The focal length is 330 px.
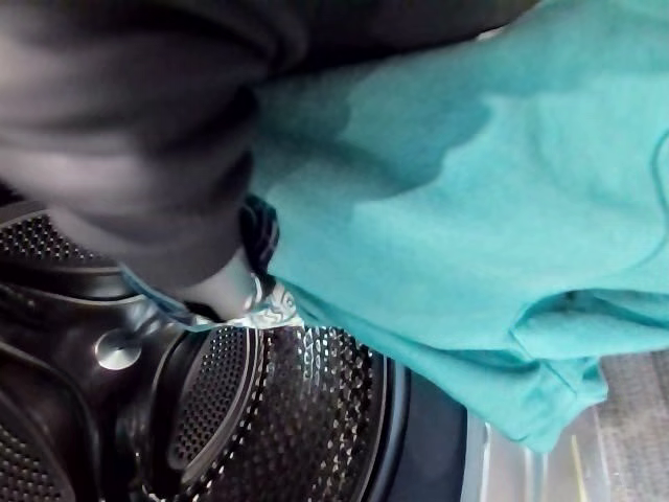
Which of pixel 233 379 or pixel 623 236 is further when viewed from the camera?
pixel 233 379

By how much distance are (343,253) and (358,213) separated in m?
0.013

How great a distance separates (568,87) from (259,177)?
8.0 centimetres

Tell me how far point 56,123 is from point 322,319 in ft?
0.274

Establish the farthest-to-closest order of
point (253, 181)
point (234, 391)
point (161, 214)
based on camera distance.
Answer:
point (234, 391)
point (253, 181)
point (161, 214)

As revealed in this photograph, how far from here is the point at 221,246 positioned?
0.080 m

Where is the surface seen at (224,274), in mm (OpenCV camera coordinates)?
(-28, 1, 90)

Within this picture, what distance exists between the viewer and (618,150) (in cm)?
8.0

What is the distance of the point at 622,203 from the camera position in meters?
0.083

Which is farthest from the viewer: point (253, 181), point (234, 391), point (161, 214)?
point (234, 391)

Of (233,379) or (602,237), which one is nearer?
(602,237)

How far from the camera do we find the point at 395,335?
4.72 inches

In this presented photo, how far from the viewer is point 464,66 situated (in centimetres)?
7.9

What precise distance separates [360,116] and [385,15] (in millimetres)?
22

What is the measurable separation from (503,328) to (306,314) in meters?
0.064

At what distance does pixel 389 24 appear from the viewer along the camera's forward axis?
0.070m

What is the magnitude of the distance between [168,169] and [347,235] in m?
0.048

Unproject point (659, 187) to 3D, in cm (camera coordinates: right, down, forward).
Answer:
(8.2, -2.0, 8.0)

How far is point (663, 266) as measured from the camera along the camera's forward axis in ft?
0.289

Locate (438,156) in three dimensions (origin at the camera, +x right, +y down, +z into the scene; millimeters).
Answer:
(28, -29, 84)

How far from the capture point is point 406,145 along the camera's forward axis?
85 millimetres

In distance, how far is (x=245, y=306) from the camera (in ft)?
0.330

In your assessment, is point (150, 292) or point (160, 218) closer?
point (160, 218)
